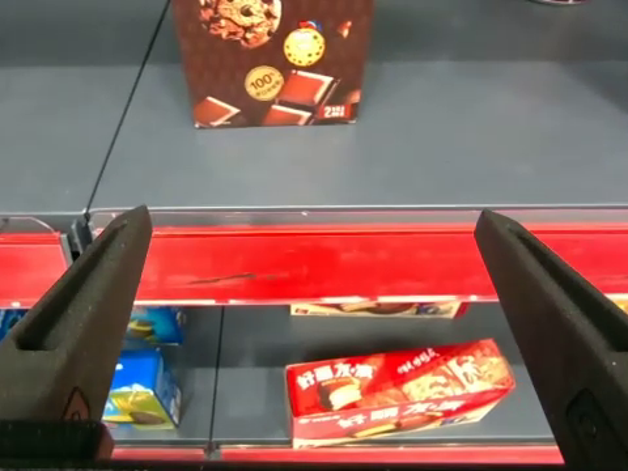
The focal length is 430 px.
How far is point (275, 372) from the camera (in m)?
0.526
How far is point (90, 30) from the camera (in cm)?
31.0
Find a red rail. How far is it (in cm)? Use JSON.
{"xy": [314, 262], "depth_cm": 20.5}
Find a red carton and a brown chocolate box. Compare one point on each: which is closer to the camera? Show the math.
Red carton: at (401, 380), depth: about 43.7 cm
Brown chocolate box: at (271, 59), depth: about 20.5 cm
Compare the depths: 20.5 < 43.7
Closer to the camera: brown chocolate box
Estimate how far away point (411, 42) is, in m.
0.286
